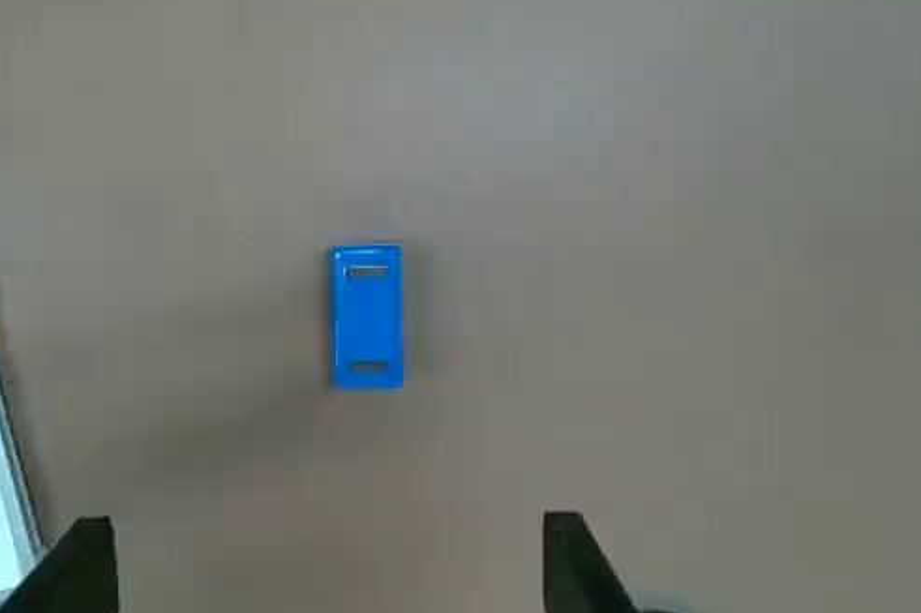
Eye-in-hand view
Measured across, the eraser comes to 5.4 cm.
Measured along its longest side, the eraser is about 10.8 cm.
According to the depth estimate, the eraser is 54.1 cm from the camera.
